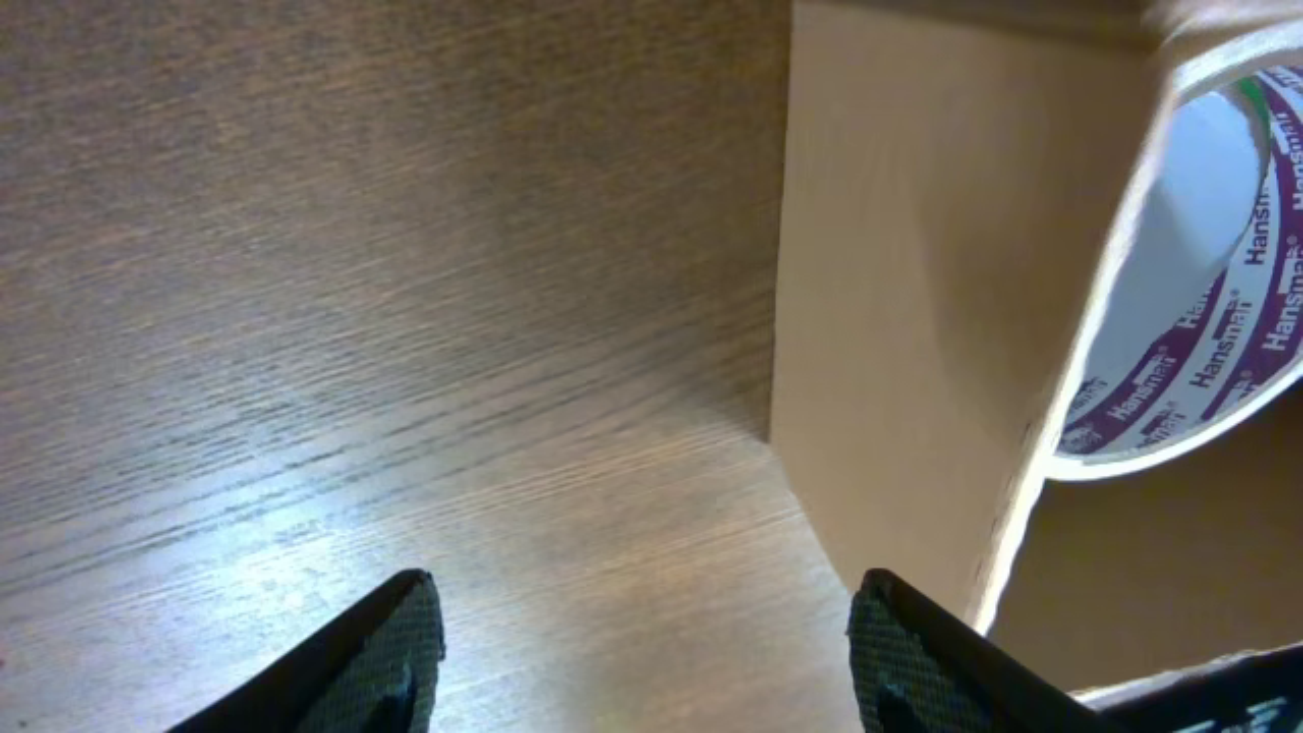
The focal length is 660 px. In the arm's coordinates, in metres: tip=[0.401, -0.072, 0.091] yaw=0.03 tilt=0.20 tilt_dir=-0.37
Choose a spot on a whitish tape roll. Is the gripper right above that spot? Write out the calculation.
Whitish tape roll: at (1161, 400)
Going straight down, the gripper lands at: (583, 305)
Offset right in the image ≈ 0.126 m
Offset up in the image ≈ -0.003 m
Image right, in the arm's axes = (cos(yaw), sin(yaw)) = (cos(0.03), sin(0.03)) = (1.000, 0.030)
Image up, in the arm's axes = (-sin(yaw), cos(yaw)) = (-0.030, 1.000)
Move = offset right × image right + offset up × image up = 0.126 × (1.000, 0.030) + (-0.003) × (-0.030, 1.000) = (0.126, 0.001) m
Goal = tip + move = (0.401, -0.072) + (0.126, 0.001) = (0.527, -0.071) m
Length of the move = √(0.126² + 0.001²) = 0.126 m
Lined up (within 0.02 m)? 0.126 ≥ 0.02, so no
